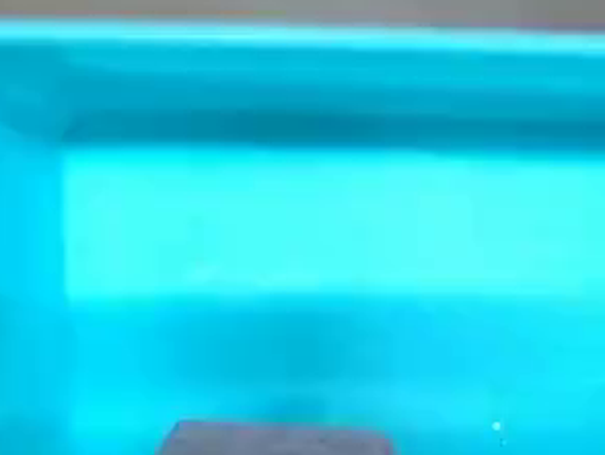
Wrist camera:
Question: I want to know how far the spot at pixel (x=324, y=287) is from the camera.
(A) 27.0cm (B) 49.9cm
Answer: (A) 27.0cm

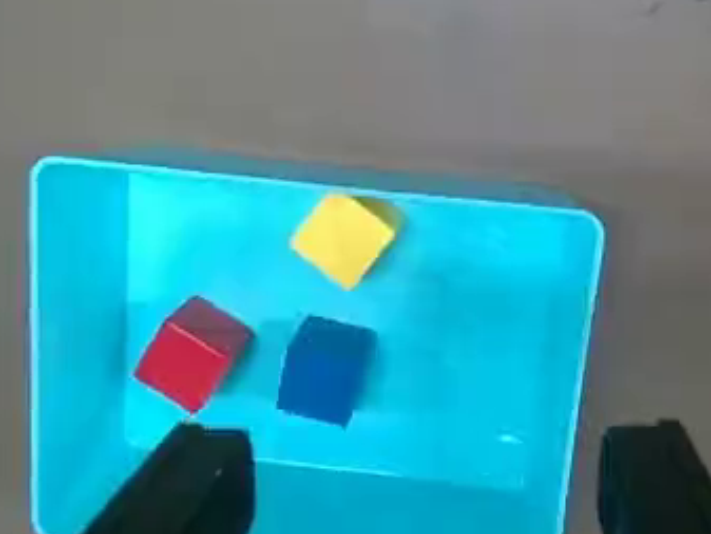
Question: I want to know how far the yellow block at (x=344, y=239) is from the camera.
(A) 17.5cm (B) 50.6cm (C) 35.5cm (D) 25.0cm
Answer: (B) 50.6cm

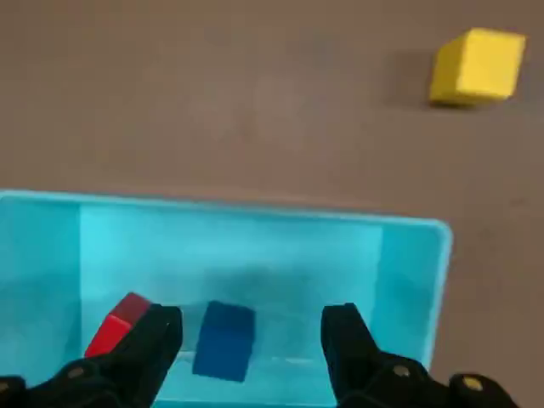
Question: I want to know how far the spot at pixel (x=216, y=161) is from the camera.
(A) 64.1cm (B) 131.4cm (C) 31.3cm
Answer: (C) 31.3cm

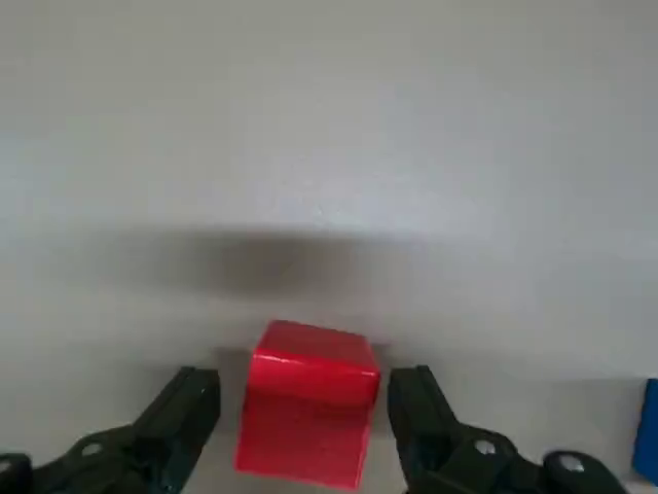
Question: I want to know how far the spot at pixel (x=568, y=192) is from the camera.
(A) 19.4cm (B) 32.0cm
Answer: (A) 19.4cm

